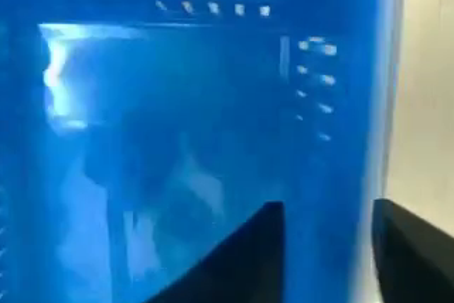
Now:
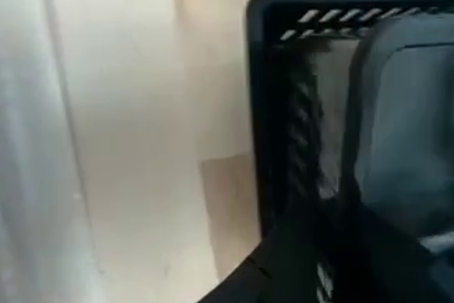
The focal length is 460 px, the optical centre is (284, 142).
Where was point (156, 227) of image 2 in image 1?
hidden
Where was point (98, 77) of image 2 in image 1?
[425, 100]
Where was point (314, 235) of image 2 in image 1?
on the gripper
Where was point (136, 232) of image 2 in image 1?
hidden
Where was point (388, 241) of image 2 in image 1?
on the gripper
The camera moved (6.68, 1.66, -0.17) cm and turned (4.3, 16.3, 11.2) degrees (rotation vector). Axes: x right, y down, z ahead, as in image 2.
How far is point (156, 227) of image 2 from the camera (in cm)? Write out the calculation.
Same point in image 1: hidden, so can't triangulate
Depth by eye ≈ 17.8 cm
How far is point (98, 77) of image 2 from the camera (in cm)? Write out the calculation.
Same point in image 1: (425, 100)
Lens distortion: small
Without the rotation = (425, 100) rotated by (-4.3, -16.3, -11.2) degrees = (283, 123)
Disparity in x = 283 - 98 = 185 px
Pixels from centre = 283 - 284 = -1 px
Depth = (focal length × move right - pixels from centre × move ahead) / disparity = (460 × 6.68 - (-1) × (-0.17)) / 185 = (3072.8 - 0.17) / 185 = 3072.63 / 185 = 16.6 cm
